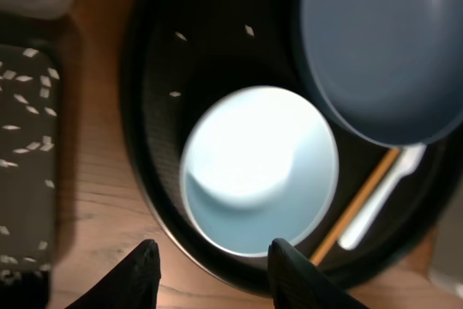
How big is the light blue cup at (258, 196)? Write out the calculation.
Real size ≈ 11.8 cm
Opposite edges: (258, 87), (258, 256)
Size in pixels = 256 - 87 = 169 px
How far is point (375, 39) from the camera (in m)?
0.262
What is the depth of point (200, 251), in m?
0.225
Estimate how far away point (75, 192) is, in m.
0.206
